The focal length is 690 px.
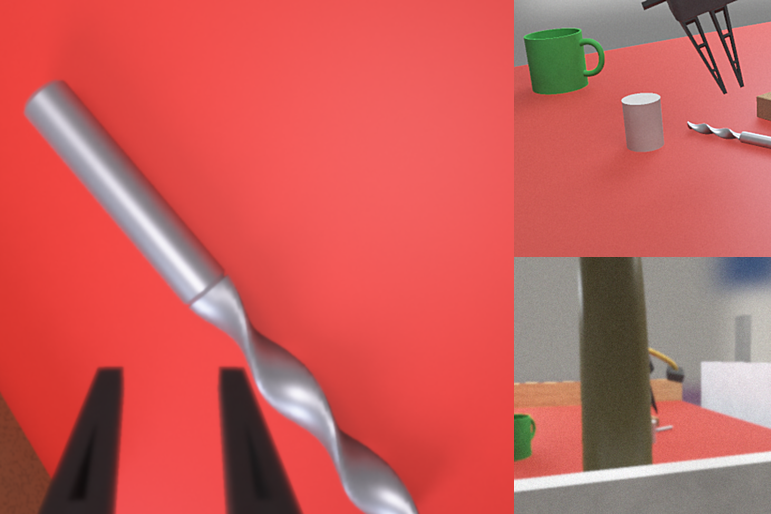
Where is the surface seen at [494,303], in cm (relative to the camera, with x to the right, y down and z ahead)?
(5.0, 1.0, 15.2)

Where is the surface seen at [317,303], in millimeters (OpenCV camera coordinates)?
(13, 11, 158)

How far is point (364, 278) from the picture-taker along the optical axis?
155mm

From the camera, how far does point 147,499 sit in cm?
17.8

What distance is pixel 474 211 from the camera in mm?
148

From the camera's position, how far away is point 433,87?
0.473 ft

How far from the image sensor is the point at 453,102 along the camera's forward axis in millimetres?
144

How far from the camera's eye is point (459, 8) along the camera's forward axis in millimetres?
140

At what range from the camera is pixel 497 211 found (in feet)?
0.484

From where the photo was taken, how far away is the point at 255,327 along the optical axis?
0.532ft

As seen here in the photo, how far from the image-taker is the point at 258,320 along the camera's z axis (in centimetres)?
16.2

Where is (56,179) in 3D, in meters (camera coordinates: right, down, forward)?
(-0.048, -0.019, 0.162)
